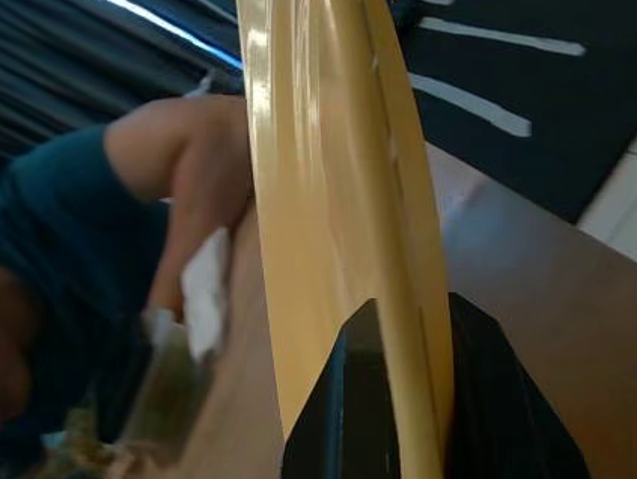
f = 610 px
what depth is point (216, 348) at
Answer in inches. I'd estimate 18.9 inches.
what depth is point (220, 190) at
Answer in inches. I'd estimate 23.8 inches.
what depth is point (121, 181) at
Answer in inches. I'd estimate 27.9 inches.
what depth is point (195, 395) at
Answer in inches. I'd estimate 19.3 inches.
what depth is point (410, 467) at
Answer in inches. I'd estimate 2.6 inches.
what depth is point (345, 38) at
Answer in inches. I'd estimate 3.0 inches.
